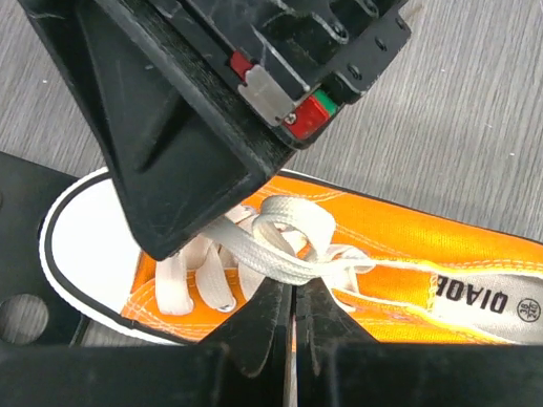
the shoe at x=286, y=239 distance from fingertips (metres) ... 0.023
